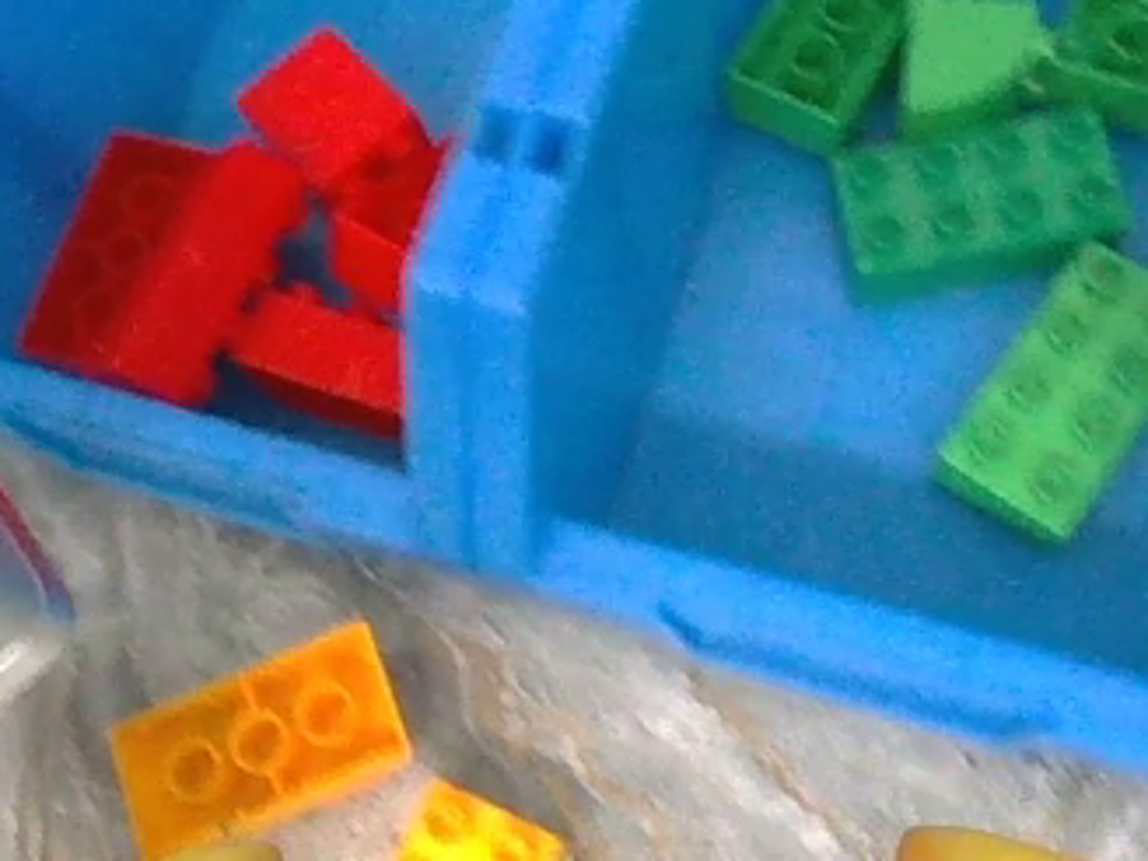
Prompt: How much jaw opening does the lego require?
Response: 35 millimeters

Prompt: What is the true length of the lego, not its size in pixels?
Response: 64 millimeters

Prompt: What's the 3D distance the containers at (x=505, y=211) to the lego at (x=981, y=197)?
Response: 136 millimeters

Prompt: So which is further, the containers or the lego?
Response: The lego

